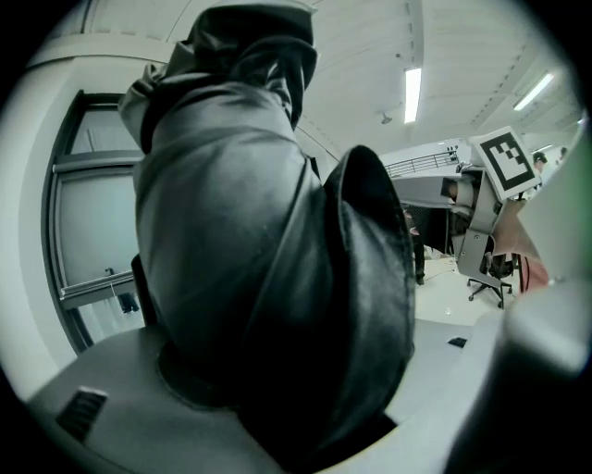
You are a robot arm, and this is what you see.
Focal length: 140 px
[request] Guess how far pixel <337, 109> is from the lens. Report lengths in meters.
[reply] 1.665 meters
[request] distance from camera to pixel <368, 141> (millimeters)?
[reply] 2658 millimeters
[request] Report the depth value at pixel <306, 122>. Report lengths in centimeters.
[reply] 189.8 centimeters
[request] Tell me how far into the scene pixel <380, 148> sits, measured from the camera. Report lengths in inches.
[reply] 119.4 inches
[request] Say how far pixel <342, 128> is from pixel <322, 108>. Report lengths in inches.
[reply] 29.5 inches
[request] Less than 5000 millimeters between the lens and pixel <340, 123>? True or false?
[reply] True
